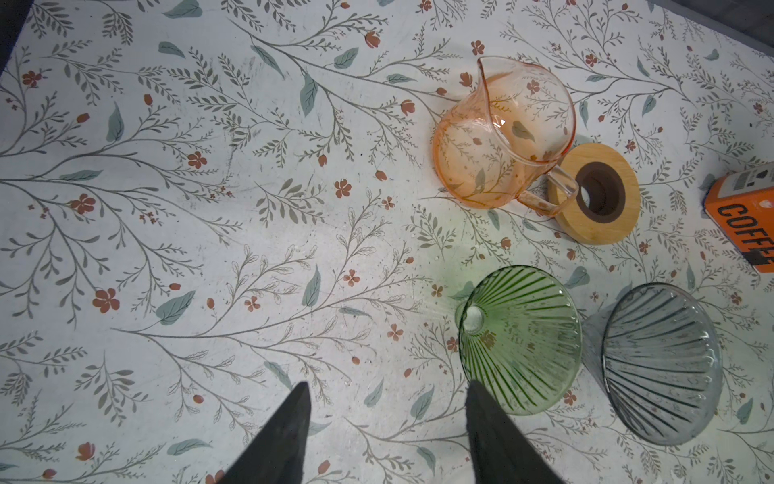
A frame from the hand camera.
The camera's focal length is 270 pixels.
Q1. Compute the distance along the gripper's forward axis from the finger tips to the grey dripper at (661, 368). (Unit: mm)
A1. Roughly 99 millimeters ahead of the tips.

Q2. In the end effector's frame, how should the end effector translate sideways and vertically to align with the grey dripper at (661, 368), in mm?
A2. You'd move 239 millimeters right and 108 millimeters down.

